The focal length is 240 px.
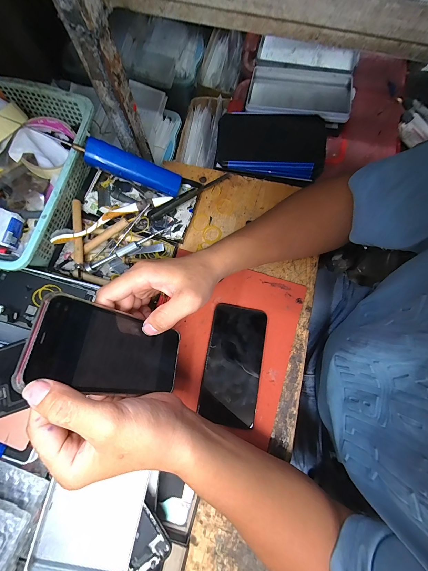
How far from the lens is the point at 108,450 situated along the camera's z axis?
17.2 centimetres

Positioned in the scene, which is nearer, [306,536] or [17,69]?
[306,536]

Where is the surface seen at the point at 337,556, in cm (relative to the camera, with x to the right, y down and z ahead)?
(12.1, 26.6, 23.8)

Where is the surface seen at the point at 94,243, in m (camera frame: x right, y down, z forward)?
(-0.179, -0.062, 0.363)

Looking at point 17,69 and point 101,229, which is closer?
point 101,229

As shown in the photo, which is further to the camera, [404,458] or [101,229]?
[101,229]

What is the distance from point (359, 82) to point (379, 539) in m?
0.629

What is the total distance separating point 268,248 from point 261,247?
0.013m

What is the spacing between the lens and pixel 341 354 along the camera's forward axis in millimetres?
335

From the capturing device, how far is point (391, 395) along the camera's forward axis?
0.278 metres

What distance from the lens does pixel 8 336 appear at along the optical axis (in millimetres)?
318

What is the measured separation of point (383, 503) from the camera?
25.7cm

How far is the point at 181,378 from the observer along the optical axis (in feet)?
1.100

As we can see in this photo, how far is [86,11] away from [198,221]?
0.783 ft

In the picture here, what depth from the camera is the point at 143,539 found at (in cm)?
26.8

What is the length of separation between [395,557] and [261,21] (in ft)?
1.584

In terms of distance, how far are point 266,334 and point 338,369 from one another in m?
0.115

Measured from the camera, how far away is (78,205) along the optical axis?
36.1 cm

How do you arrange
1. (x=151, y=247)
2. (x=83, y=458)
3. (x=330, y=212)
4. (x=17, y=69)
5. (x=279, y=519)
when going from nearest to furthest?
1. (x=83, y=458)
2. (x=279, y=519)
3. (x=330, y=212)
4. (x=151, y=247)
5. (x=17, y=69)

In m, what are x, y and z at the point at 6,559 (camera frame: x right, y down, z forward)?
(-0.191, 0.251, 0.222)

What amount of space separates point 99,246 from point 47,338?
0.220 m

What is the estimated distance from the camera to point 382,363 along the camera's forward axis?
0.274 m

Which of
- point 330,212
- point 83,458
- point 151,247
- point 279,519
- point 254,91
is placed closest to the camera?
point 83,458
